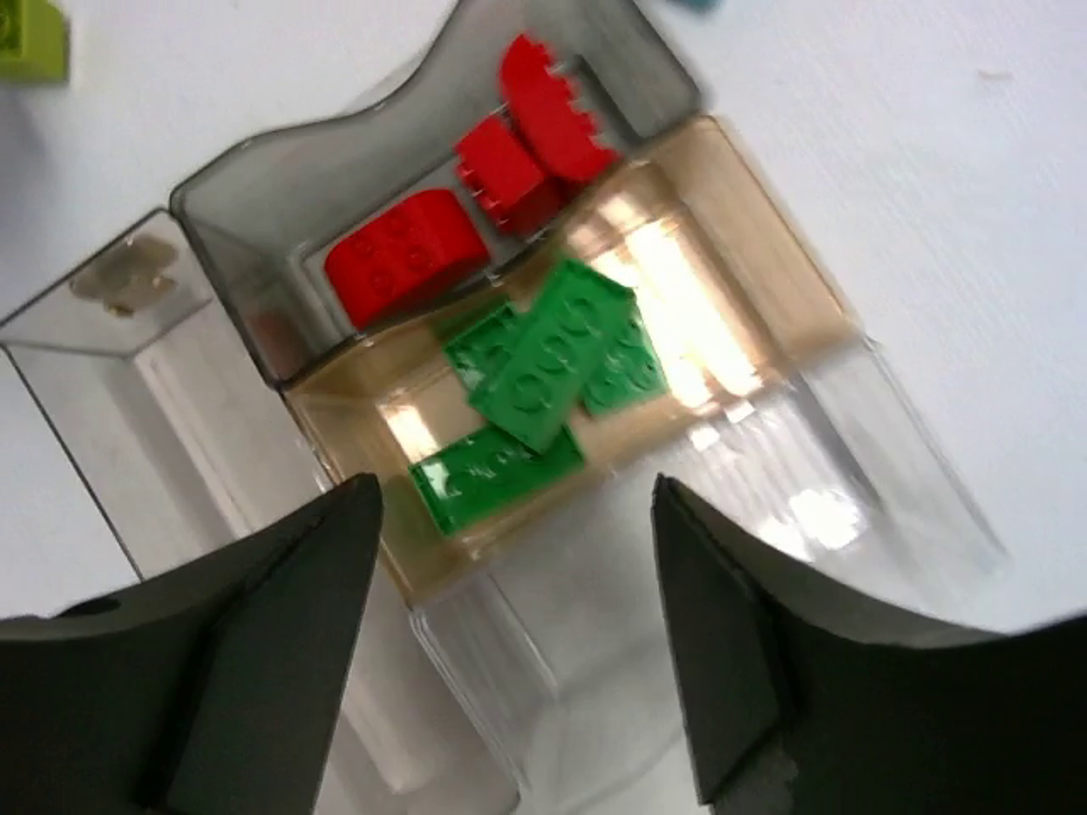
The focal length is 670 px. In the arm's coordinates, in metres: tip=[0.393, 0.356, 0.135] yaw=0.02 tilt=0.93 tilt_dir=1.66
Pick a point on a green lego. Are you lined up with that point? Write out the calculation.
Green lego: at (484, 471)
Spot straight below the gripper: (554, 471)
Offset right in the picture ≈ -0.027 m
Offset up in the picture ≈ 0.001 m
Picture right, in the arm's axes = (cos(yaw), sin(yaw)) = (cos(0.02), sin(0.02)) = (1.000, 0.020)
Picture up, in the arm's axes = (-sin(yaw), cos(yaw)) = (-0.020, 1.000)
Move = offset right × picture right + offset up × picture up = -0.027 × (1.000, 0.020) + 0.001 × (-0.020, 1.000) = (-0.027, 0.000) m
New position = tip + move = (0.393, 0.356) + (-0.027, 0.000) = (0.366, 0.356) m
Distance to move = √((-0.027)² + 0.000²) = 0.027 m
Lined up (within 0.02 m)? 0.027 ≥ 0.02, so no
